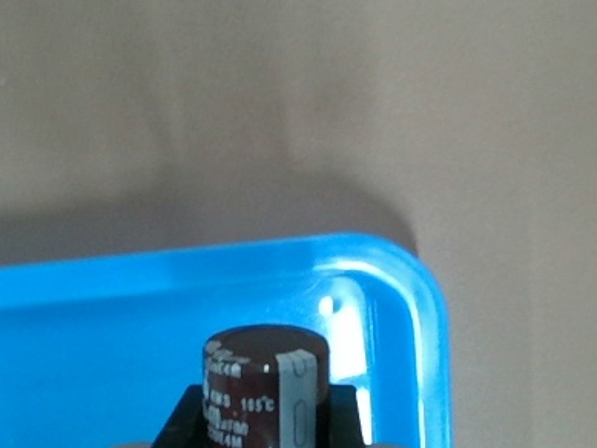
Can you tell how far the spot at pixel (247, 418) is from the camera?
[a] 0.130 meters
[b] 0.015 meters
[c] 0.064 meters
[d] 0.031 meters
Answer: [a]
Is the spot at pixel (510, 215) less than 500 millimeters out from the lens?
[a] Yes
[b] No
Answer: [a]
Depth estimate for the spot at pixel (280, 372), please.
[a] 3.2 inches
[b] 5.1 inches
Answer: [b]
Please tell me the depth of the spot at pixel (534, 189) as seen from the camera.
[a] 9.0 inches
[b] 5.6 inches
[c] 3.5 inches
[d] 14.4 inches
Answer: [a]
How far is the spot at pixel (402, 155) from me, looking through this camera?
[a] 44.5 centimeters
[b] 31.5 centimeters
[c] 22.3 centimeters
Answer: [c]
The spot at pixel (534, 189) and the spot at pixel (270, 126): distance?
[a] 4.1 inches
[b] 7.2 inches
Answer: [a]
